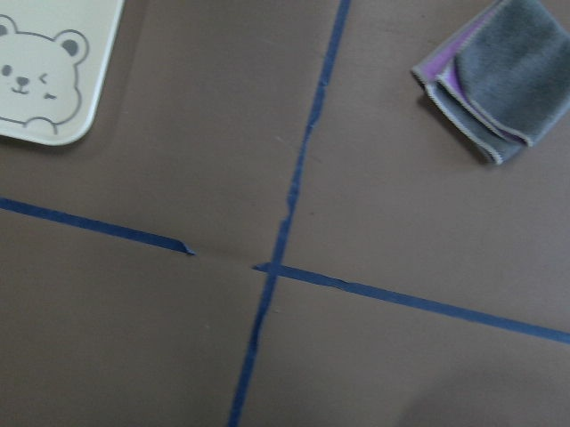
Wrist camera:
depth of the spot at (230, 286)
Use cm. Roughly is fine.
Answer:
The spot at (230, 286) sits about 37 centimeters away.
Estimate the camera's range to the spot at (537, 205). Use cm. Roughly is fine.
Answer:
I'd estimate 39 centimeters.
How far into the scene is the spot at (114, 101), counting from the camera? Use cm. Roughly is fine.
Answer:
38 centimeters or so.
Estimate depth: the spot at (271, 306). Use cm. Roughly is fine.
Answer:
The depth is 37 centimeters.
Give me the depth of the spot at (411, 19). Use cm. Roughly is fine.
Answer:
Somewhere near 39 centimeters.
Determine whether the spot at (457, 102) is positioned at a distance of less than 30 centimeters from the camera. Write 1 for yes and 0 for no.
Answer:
0
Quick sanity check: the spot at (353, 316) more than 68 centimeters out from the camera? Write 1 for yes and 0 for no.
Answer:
0
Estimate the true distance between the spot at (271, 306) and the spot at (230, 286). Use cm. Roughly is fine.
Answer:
Estimated: 4 centimeters.
